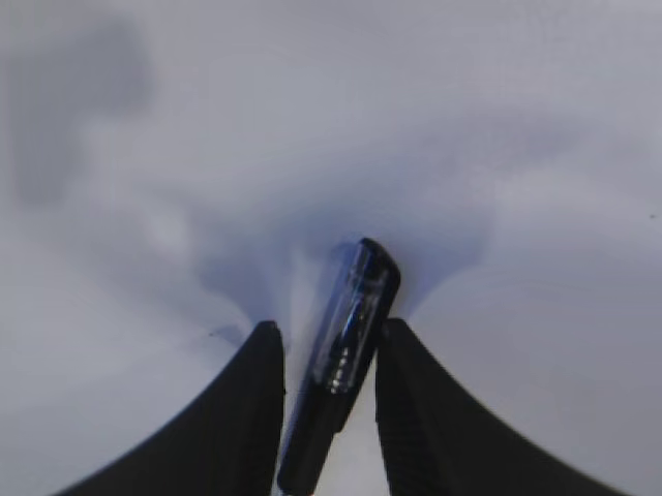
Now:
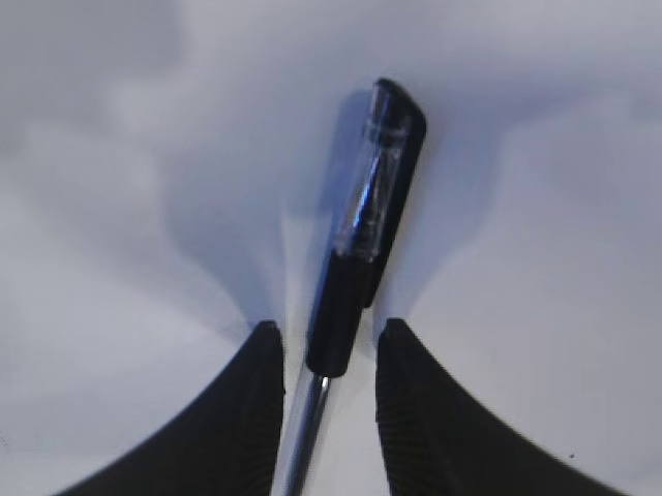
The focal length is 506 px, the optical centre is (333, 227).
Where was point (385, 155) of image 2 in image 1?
[364, 300]
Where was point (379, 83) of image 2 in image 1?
[362, 242]
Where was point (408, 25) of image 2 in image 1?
[389, 197]
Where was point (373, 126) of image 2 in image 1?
[356, 276]
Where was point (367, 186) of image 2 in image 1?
[348, 321]
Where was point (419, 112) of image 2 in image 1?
[394, 267]
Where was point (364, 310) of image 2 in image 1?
[335, 432]
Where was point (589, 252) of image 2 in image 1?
[533, 392]
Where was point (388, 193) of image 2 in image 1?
[364, 333]
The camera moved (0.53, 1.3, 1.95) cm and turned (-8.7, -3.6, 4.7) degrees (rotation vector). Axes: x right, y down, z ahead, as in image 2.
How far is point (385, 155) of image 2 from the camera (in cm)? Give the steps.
Same point in image 1: (364, 300)
Lens distortion: small
With the camera's turn undone = (364, 300) rotated by (8.7, 3.6, -4.7) degrees = (398, 219)
Disparity in y = 219 - 155 = 64 px
Pixels from centre = 219 - 227 = -8 px
Depth = (focal length · move down - pixels from centre · move ahead) / disparity = (506 · 1.3 - (-8) · 1.95) / 64 = (657.8 - (-15.6)) / 64 = 673.4 / 64 = 10.5 cm
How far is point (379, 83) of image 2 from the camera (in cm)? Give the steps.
Same point in image 1: (362, 242)
Lens distortion: small
With the camera's turn undone = (362, 242) rotated by (8.7, 3.6, -4.7) degrees = (392, 161)
Disparity in y = 161 - 83 = 78 px
Pixels from centre = 161 - 227 = -66 px
Depth = (focal length · move down - pixels from centre · move ahead) / disparity = (506 · 1.3 - (-66) · 1.95) / 78 = (657.8 - (-128.7)) / 78 = 786.5 / 78 = 10.1 cm
